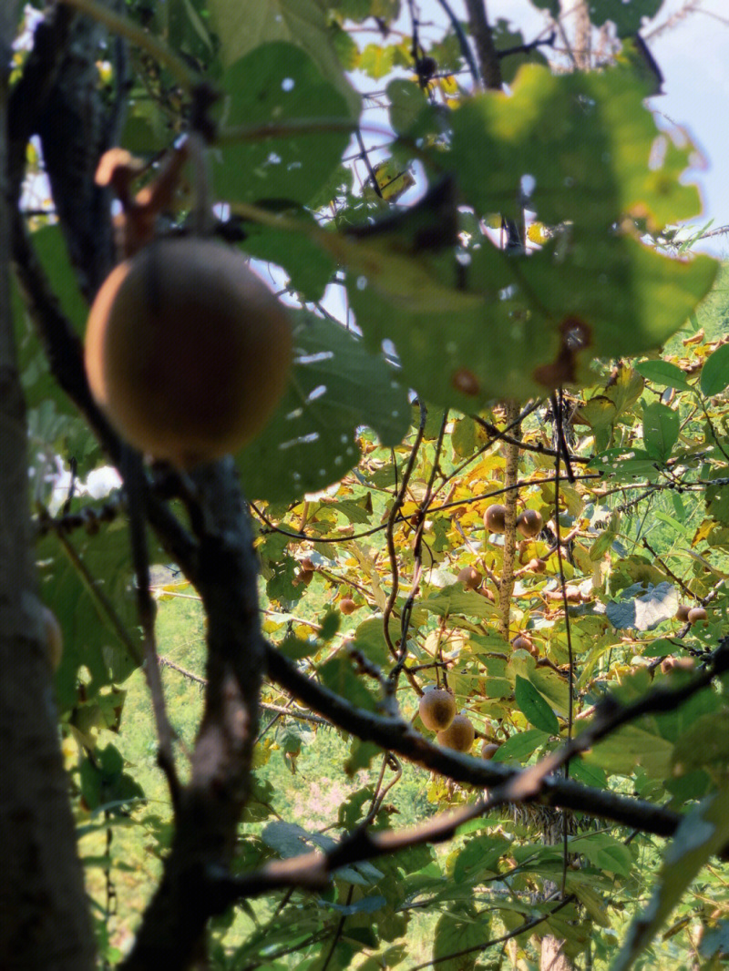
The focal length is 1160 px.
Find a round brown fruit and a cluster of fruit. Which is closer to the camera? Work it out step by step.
Round brown fruit: at (187, 351), depth ≈ 24.9 cm
Cluster of fruit: at (450, 722), depth ≈ 89.9 cm
Comparison: 24.9 < 89.9
Closer: round brown fruit
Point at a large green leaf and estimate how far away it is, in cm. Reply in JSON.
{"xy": [551, 285], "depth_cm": 30.8}
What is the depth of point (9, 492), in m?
0.257
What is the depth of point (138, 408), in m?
0.252
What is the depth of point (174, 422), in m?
0.252
